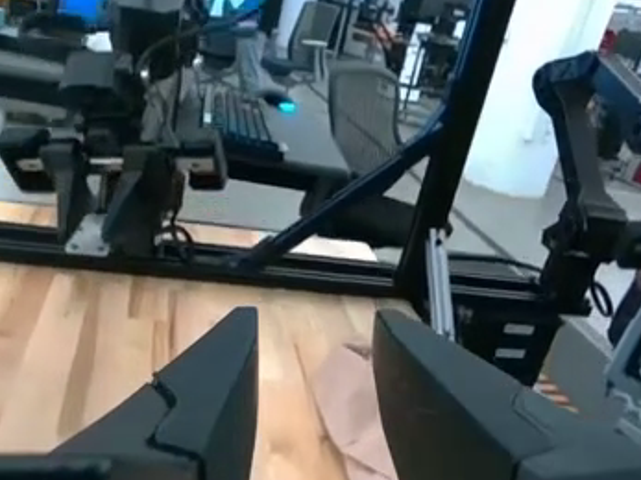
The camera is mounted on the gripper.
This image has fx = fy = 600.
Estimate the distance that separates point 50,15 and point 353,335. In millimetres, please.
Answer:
That's roughly 676 mm.
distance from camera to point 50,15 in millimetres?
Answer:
Roughly 889 mm.
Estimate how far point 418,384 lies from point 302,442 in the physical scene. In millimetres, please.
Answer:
It's about 458 mm.
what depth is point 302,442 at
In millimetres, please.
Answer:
Maybe 514 mm.
